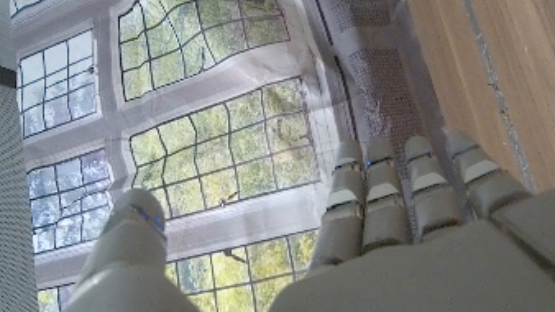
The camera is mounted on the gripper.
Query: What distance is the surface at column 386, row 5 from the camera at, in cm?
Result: ~63.7 cm
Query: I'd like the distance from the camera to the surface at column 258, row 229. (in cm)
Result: ~59.6 cm
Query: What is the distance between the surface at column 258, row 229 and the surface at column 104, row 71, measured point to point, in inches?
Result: ~17.2 in
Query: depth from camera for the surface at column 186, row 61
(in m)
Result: ~0.686 m
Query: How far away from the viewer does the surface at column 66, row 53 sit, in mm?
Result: ~822 mm
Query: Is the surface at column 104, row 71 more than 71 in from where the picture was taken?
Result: no
